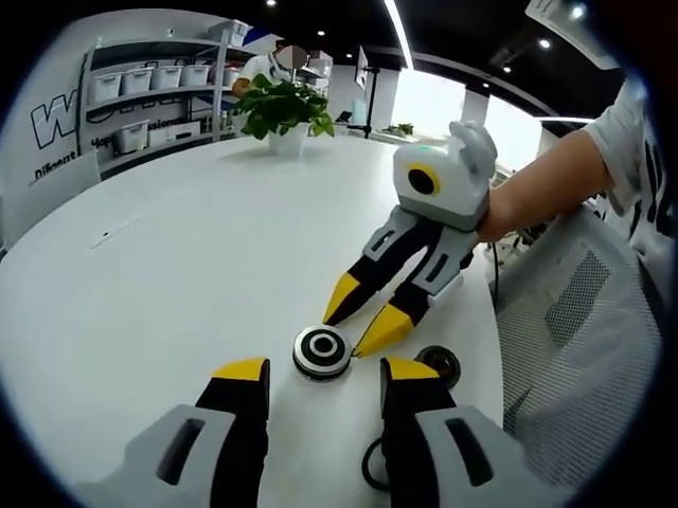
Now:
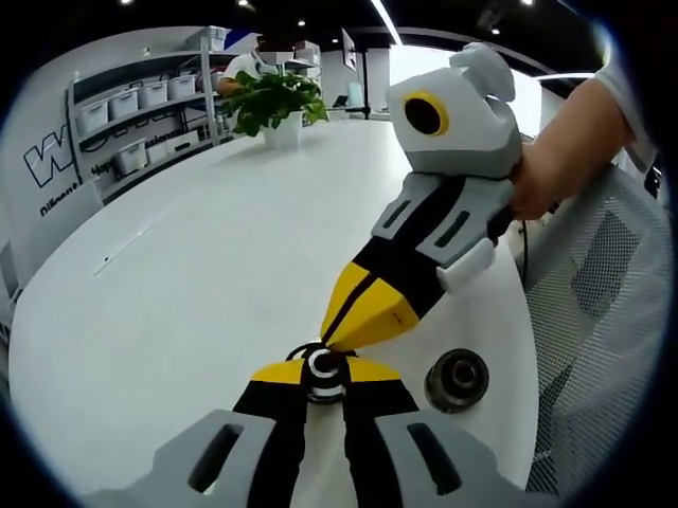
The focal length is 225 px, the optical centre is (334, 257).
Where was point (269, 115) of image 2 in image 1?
[279, 122]
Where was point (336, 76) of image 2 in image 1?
[343, 91]
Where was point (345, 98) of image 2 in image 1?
[349, 115]
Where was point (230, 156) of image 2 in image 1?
[233, 154]
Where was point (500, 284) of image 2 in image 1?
[472, 298]
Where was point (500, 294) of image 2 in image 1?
[472, 307]
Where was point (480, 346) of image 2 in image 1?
[453, 345]
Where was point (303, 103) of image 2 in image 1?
[313, 115]
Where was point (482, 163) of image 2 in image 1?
moved
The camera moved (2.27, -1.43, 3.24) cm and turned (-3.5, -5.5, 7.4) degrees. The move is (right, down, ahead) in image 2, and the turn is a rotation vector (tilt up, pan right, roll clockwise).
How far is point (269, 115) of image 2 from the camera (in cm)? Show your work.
Same point in image 1: (279, 122)
Lens distortion: too large to triangulate
Depth by eye ≈ 58.8 cm
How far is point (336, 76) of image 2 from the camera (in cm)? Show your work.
Same point in image 1: (343, 91)
Lens distortion: too large to triangulate
Depth by eye ≈ 403.8 cm
